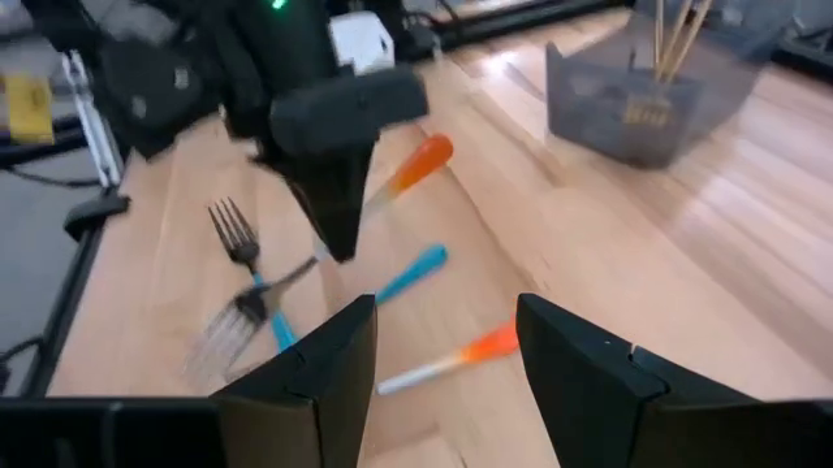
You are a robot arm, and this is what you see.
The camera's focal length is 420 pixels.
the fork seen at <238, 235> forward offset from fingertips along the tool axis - 24.7 cm
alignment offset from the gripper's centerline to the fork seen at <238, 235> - 16.3 cm left, 7.3 cm down
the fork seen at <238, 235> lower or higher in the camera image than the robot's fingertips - higher
